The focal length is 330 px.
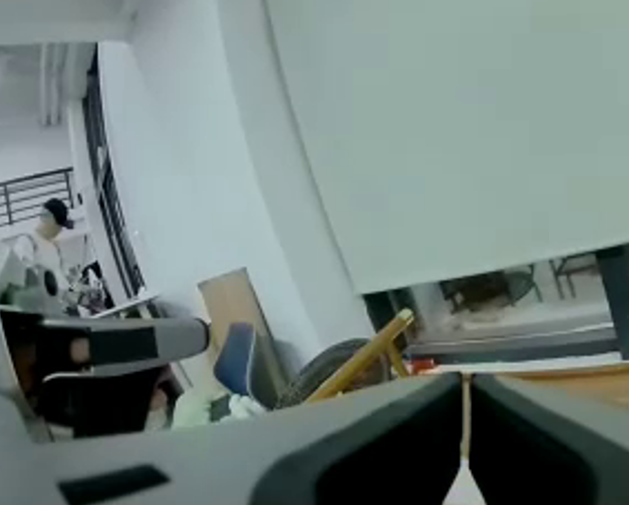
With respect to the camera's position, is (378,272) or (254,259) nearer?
(378,272)

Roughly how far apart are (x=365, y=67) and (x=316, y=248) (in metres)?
0.647

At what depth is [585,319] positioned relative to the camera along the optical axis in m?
0.860

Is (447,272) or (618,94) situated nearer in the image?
(618,94)

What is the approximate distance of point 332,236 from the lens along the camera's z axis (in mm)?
1312

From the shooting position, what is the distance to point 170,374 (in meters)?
2.160

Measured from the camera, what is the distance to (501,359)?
3.347ft

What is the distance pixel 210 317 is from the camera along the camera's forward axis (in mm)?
1982

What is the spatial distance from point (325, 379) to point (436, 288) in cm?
72.9

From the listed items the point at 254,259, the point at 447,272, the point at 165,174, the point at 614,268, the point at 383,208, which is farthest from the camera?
the point at 165,174

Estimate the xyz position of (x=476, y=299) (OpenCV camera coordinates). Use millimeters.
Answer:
(761, 247, 1501)

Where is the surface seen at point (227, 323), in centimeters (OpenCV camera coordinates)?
(-44.2, 35.3, 181.3)

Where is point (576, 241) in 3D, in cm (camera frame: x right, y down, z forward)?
(60.9, -1.2, 63.0)

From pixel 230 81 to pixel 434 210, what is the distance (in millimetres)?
863

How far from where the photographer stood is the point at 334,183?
1.214 meters

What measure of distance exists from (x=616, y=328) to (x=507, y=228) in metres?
0.420

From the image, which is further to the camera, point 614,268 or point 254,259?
point 254,259

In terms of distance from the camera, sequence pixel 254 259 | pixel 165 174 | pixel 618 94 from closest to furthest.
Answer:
pixel 618 94
pixel 254 259
pixel 165 174

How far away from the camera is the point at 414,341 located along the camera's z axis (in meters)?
1.423

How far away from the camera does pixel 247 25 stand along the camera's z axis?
4.041 feet

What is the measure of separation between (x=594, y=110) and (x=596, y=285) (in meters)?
0.761

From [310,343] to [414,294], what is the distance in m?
0.518

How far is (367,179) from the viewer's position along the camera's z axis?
1.086 metres
